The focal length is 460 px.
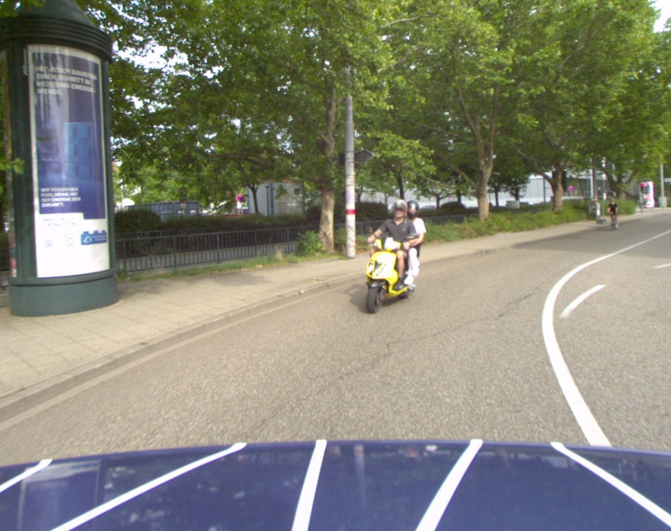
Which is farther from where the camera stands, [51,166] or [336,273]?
[336,273]

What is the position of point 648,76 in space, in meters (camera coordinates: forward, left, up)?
(29.00, -20.29, 12.26)

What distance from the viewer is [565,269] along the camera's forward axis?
11.9m

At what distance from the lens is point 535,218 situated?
26.4m

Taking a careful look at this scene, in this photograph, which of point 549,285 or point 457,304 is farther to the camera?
point 549,285

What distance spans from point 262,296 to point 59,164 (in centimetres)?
400

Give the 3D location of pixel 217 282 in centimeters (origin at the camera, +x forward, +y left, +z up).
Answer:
(1019, 260, -35)

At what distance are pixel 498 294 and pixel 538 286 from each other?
1.23 meters

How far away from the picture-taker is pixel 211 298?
8602 mm

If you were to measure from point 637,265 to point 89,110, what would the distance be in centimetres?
1297

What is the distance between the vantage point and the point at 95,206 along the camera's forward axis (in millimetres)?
6980

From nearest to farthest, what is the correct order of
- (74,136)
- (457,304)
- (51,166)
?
1. (51,166)
2. (74,136)
3. (457,304)

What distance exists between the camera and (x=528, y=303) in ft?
26.9

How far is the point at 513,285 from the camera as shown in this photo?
9.97 metres

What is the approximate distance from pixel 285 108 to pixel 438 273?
6255mm

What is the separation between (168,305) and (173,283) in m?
2.31

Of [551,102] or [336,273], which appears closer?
[336,273]

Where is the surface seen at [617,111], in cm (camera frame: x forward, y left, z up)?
(2686, -1681, 922)

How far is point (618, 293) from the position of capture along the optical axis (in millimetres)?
8769

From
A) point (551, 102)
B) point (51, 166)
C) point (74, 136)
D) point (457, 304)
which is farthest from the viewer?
point (551, 102)

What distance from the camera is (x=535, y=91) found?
19.3m

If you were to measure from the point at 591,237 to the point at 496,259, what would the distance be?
10779 mm

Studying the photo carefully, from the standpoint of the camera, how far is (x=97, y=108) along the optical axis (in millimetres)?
6922
